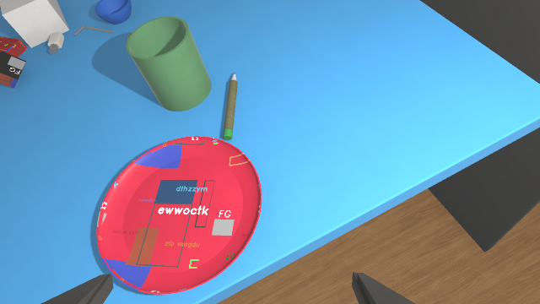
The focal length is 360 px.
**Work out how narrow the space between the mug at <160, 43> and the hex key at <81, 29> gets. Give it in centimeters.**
15.0 cm

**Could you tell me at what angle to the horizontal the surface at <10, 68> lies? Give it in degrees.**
50 deg

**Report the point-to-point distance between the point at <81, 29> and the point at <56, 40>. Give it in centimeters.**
4.9 cm

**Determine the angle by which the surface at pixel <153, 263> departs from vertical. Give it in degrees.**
90 deg

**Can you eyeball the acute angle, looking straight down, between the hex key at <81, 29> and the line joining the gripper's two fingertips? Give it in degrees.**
25 deg

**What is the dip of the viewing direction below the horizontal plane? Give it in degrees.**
55 deg

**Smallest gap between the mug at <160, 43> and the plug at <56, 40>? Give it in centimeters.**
19.6 cm

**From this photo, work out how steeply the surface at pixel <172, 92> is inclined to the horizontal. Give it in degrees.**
90 deg

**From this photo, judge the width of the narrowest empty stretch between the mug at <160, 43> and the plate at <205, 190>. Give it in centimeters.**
5.7 cm

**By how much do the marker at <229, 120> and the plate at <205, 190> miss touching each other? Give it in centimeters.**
1.0 cm

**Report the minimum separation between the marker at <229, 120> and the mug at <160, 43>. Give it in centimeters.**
2.7 cm

